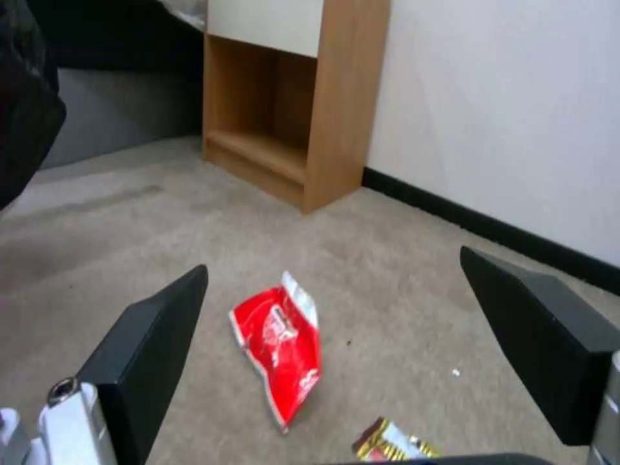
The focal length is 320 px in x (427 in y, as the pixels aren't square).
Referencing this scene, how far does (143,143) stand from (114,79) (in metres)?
0.18

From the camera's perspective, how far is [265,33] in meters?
0.74

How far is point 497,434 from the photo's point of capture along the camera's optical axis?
378mm

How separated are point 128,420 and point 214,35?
3.026 ft

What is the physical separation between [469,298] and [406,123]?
1.481 ft

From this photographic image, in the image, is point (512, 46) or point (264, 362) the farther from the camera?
point (512, 46)

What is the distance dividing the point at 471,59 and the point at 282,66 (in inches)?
23.34

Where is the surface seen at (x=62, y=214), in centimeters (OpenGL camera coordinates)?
(-46.9, 2.0, -59.8)

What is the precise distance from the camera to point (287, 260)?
607 millimetres

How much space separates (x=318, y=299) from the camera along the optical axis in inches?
20.92

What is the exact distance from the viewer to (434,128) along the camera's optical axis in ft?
2.89

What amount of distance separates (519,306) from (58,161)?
950 mm

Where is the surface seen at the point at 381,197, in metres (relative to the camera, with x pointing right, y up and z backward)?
(0.215, 0.069, -0.965)

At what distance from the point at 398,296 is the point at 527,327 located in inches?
19.67

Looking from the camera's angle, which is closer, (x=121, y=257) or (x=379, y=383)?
(x=379, y=383)

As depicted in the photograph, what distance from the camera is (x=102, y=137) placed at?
849 mm

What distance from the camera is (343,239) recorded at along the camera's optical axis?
71.5 centimetres

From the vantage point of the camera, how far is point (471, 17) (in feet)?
2.57

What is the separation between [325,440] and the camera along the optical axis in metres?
0.34

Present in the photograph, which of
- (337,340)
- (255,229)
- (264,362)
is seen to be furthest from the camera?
(255,229)

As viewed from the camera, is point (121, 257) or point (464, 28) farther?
point (464, 28)

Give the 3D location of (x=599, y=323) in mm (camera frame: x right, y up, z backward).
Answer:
(72, -18, -79)

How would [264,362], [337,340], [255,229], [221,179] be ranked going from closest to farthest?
[264,362] < [337,340] < [255,229] < [221,179]
